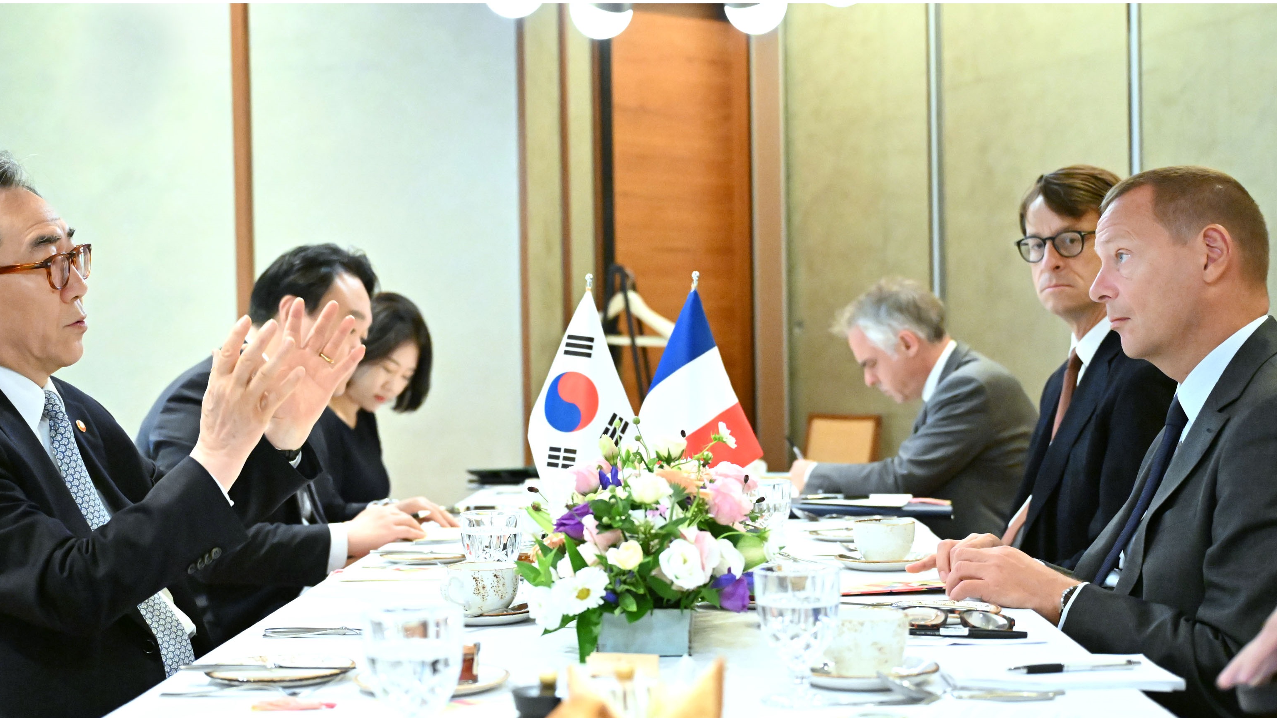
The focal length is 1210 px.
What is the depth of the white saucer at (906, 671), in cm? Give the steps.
Endpoints: (810, 683), (938, 667)
True span ≈ 14.7 cm
Span in the image = √((938 - 810)² + (683 - 667)²) = 129 px
Depth = focal length × true span / span in the image = 1210 × 14.7 / 129 = 137.9 cm
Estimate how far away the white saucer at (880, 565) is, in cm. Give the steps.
Endpoints: (834, 558), (924, 557)
True span ≈ 17.0 cm
Span in the image = √((924 - 834)² + (558 - 557)²) = 90 px
Depth = focal length × true span / span in the image = 1210 × 17.0 / 90 = 228.6 cm
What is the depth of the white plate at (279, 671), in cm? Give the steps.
Endpoints: (207, 676), (354, 662)
True span ≈ 17.6 cm
Span in the image = √((354 - 207)² + (676 - 662)²) = 148 px
Depth = focal length × true span / span in the image = 1210 × 17.6 / 148 = 143.9 cm
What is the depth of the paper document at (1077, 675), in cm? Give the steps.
Endpoints: (942, 675), (1178, 677)
True span ≈ 25.9 cm
Span in the image = √((1178 - 942)² + (677 - 675)²) = 236 px
Depth = focal length × true span / span in the image = 1210 × 25.9 / 236 = 132.8 cm
